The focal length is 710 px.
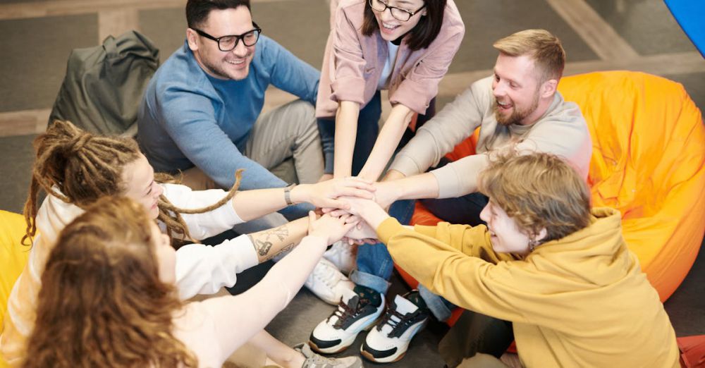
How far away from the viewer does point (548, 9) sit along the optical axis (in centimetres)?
466

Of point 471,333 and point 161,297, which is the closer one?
point 161,297

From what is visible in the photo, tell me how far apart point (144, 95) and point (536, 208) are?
160cm

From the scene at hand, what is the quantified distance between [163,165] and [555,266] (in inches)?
66.6

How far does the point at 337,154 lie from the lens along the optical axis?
101 inches

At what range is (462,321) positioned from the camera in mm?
2246

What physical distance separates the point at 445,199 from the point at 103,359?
1607mm

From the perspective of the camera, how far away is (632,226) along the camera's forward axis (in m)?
2.62

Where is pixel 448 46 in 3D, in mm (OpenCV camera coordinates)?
(350, -502, 2586)

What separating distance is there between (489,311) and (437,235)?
1.25ft

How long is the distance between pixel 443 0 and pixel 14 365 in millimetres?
1738

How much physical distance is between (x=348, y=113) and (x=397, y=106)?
7.6 inches

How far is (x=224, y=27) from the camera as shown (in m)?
2.49

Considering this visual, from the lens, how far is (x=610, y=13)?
462cm

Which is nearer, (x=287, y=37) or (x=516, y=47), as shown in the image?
(x=516, y=47)

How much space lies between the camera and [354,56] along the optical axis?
2.59 m

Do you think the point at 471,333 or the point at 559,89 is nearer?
the point at 471,333

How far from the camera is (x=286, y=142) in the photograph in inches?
117

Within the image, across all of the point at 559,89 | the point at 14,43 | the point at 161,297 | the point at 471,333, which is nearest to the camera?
the point at 161,297

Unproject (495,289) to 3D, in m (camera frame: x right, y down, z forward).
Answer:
(0.37, 0.27, 1.82)

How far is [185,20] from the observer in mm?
4578

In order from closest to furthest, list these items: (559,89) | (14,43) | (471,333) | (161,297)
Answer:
(161,297)
(471,333)
(559,89)
(14,43)

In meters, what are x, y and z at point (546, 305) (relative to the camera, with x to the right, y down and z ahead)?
(0.49, 0.31, 1.79)
